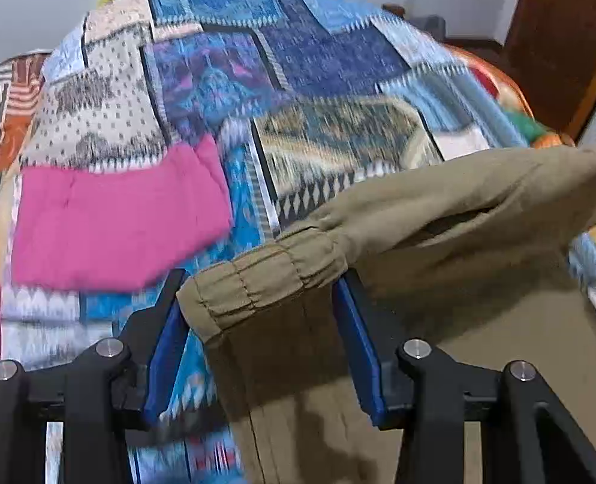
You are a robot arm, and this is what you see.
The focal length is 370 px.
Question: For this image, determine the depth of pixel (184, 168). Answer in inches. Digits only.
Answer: 15.1

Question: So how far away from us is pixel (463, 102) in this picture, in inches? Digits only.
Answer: 19.2

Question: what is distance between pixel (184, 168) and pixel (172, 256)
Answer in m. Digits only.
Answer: 0.109

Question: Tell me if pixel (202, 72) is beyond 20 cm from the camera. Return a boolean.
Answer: true

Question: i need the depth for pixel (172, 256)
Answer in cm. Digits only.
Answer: 32.8

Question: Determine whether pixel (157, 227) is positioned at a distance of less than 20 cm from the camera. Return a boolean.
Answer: false

